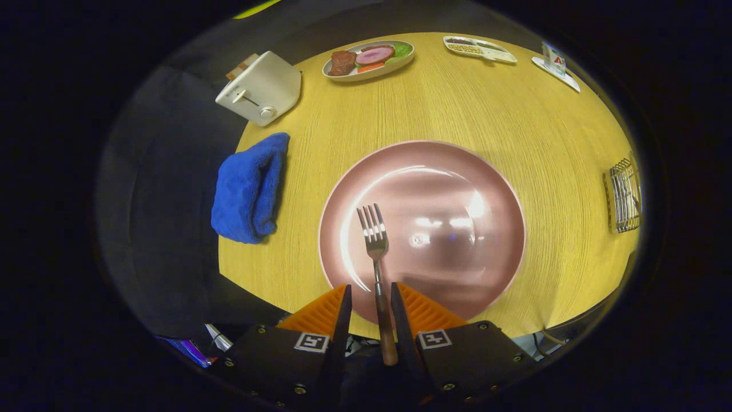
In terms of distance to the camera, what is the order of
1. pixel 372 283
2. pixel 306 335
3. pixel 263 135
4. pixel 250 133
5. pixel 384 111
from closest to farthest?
pixel 306 335, pixel 372 283, pixel 384 111, pixel 263 135, pixel 250 133

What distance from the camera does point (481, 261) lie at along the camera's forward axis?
0.476 feet

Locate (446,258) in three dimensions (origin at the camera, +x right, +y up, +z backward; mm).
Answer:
(70, -48, -159)

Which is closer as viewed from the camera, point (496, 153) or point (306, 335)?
point (306, 335)

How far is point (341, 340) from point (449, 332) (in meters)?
0.053

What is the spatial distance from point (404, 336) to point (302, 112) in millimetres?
396

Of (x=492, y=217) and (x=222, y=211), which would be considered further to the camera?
(x=222, y=211)

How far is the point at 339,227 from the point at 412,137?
147 mm

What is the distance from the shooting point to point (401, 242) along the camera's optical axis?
18.0cm

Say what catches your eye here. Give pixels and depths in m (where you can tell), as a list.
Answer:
- fork [374,251]: 0.185 m
- small divided tray [481,50]
- white card stand [555,66]
- folded blue cloth [249,189]: 0.216 m
- large pink plate [457,171]: 0.165 m
- wire cutlery holder [623,197]

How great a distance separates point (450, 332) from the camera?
64 millimetres

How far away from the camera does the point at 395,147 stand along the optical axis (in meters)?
0.176

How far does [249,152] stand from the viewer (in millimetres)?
231

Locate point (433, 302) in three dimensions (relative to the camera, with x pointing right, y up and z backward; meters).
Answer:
(0.040, -0.066, -0.104)

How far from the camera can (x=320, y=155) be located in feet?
0.818

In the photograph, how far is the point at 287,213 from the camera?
25.3 centimetres

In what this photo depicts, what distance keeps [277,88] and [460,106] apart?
0.321 meters

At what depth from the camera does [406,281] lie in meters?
0.169
